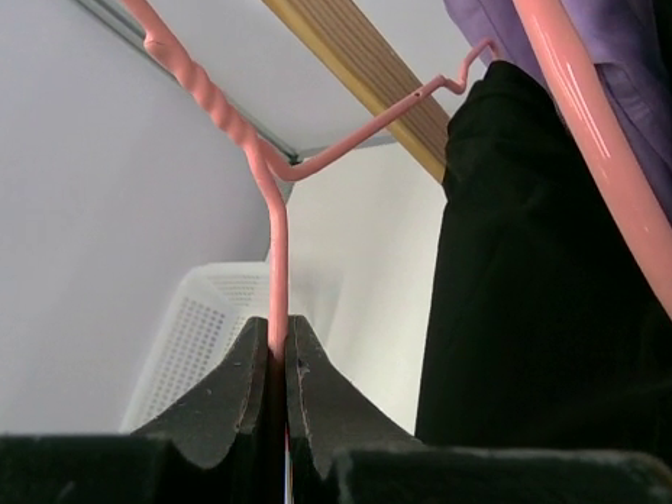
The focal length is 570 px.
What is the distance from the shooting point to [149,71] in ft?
2.974

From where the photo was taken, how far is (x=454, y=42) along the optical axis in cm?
71.3

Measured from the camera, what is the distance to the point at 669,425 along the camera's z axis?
25.3 centimetres

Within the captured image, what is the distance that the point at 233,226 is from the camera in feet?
3.393

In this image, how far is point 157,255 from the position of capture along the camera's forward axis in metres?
0.920

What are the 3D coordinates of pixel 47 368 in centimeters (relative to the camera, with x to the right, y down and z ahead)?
(-41.9, 16.9, 79.0)

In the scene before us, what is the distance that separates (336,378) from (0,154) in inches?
31.79

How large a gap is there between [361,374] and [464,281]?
49.3 centimetres

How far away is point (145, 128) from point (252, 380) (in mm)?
888

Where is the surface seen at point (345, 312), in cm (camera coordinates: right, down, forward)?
(1.2, 8.5, 80.7)

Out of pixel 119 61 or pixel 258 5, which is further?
pixel 119 61

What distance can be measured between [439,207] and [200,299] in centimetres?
41.5

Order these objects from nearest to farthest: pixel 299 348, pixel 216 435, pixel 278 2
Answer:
pixel 216 435
pixel 299 348
pixel 278 2

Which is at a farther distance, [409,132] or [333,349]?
[333,349]

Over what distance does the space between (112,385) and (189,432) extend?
0.877 m

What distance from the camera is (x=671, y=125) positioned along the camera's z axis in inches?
10.77

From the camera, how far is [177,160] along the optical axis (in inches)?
37.27

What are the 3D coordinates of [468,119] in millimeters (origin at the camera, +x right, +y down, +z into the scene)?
(72, -73, 316)

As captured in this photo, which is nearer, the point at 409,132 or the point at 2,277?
the point at 409,132

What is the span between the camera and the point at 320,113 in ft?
3.099

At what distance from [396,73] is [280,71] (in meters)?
0.491

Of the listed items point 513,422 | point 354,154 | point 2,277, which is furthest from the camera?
point 354,154

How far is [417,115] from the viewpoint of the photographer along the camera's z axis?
1.450ft
